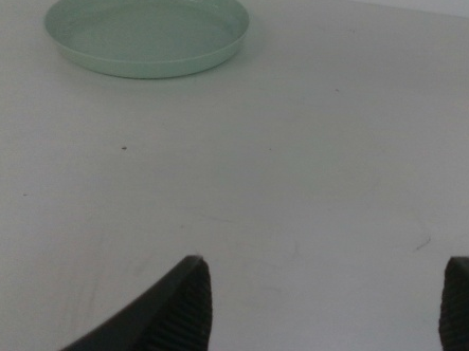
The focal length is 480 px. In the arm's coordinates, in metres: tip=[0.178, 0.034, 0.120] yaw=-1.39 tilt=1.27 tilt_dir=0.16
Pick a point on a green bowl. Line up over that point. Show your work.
Green bowl: at (148, 26)
Where the gripper would land: below the image
Gap right in the image ~ -0.158 m
Gap up in the image ~ 0.389 m
Image right, in the arm's axes = (cos(yaw), sin(yaw)) = (cos(-1.39), sin(-1.39)) = (0.180, -0.984)
Image up, in the arm's axes = (-sin(yaw), cos(yaw)) = (0.984, 0.180)
Move = gap right * image right + gap up * image up = -0.158 * (0.180, -0.984) + 0.389 * (0.984, 0.180) = (0.354, 0.225) m
Target = tip + move = (0.178, 0.034) + (0.354, 0.225) = (0.532, 0.259) m
Distance to move = sqrt(0.354**2 + 0.225**2) = 0.419 m
Lined up before moving (within 0.02 m)? 0.419 >= 0.02, so no
